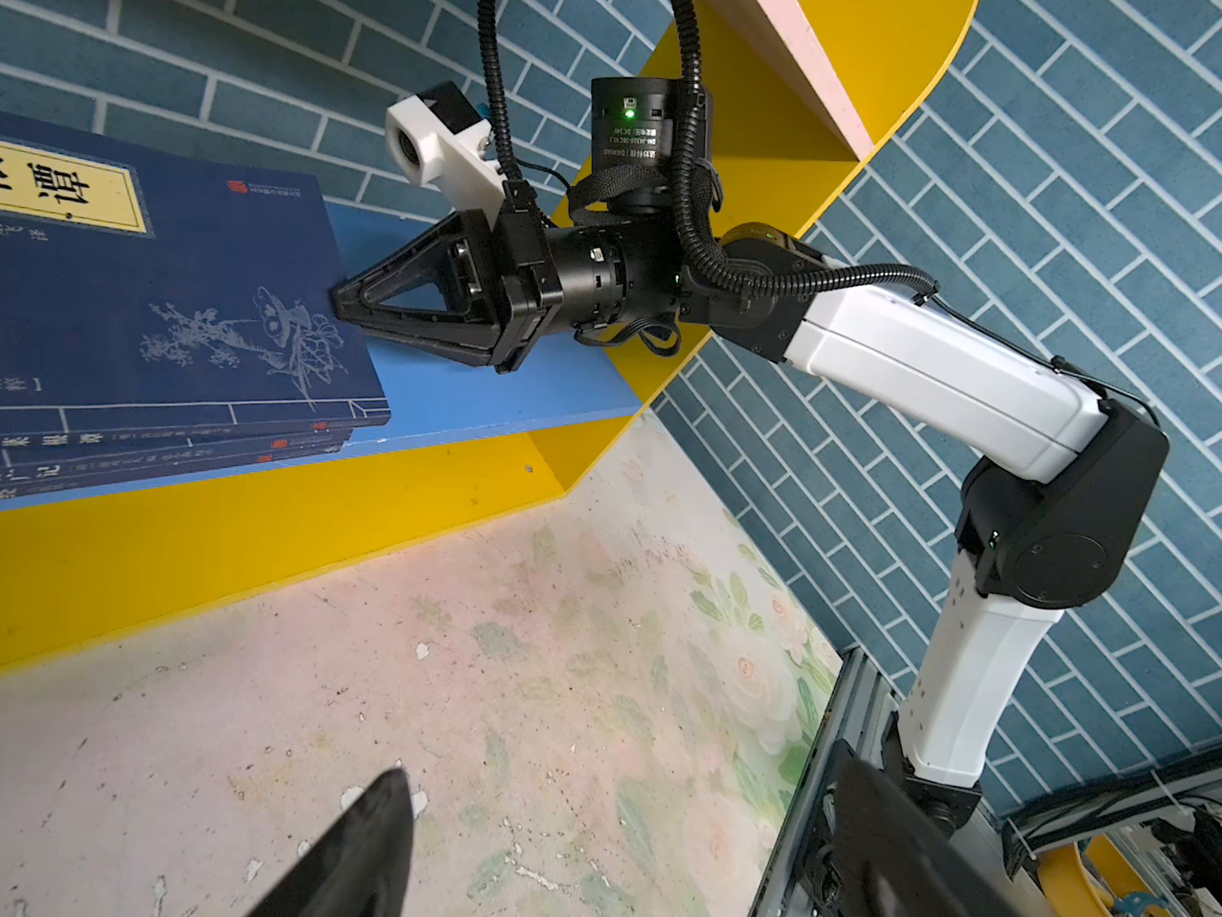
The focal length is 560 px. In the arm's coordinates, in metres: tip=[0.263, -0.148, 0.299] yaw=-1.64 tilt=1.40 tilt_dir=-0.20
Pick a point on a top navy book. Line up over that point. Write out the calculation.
Top navy book: at (88, 283)
Going straight down, the gripper lands: below the picture
Offset right in the picture: about -0.171 m
Offset up in the picture: about 0.169 m
Picture right, in the arm's axes = (cos(yaw), sin(yaw)) = (cos(-1.64), sin(-1.64)) = (-0.069, -0.998)
Picture up, in the arm's axes = (-sin(yaw), cos(yaw)) = (0.998, -0.069)
Move = offset right * picture right + offset up * picture up = -0.171 * (-0.069, -0.998) + 0.169 * (0.998, -0.069) = (0.180, 0.159) m
New position = tip + move = (0.263, -0.148) + (0.180, 0.159) = (0.443, 0.011) m
Length of the move = sqrt(0.180^2 + 0.159^2) = 0.240 m
Already lined up (within 0.02 m)? 0.240 >= 0.02, so no
